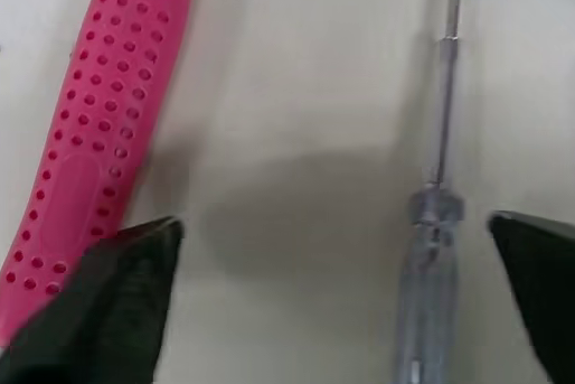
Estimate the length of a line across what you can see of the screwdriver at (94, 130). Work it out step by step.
Real size ≈ 2.3 cm
Edges: (53, 116), (146, 148)
Size in pixels = sqrt((146 - 53)^2 + (148 - 116)^2) = 98 px
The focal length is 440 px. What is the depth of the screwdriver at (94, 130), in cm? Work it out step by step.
Distance = focal length * real size / size in pixels = 440 * 2.3 / 98 = 10.3 cm
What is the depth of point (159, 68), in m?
0.10
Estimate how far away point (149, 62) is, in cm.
10.3
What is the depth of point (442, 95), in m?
0.11
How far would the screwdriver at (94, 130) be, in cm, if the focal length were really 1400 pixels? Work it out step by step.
Distance = focal length * real size / size in pixels = 1400 * 2.3 / 98 = 32.9 cm
